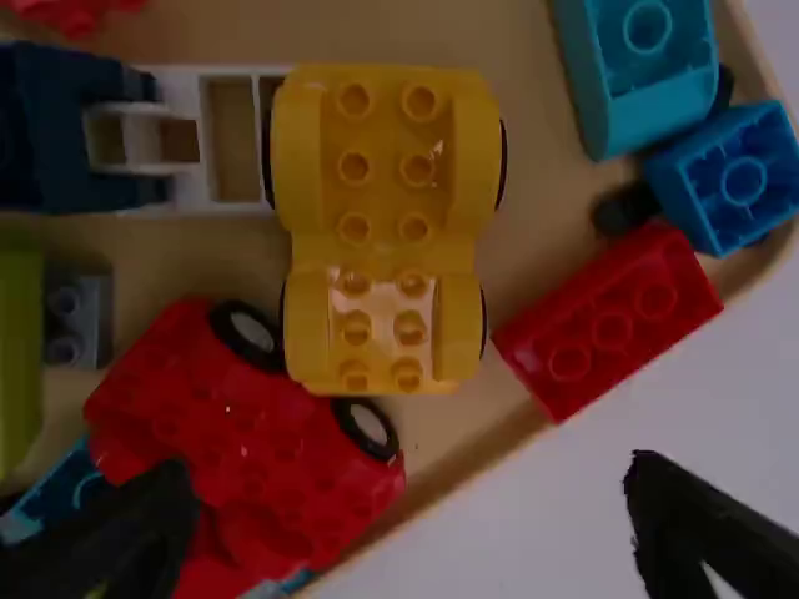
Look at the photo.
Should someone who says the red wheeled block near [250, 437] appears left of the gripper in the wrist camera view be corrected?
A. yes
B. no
B
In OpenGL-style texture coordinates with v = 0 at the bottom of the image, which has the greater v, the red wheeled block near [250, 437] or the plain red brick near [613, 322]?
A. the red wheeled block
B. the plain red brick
B
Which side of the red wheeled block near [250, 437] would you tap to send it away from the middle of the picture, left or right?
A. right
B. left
A
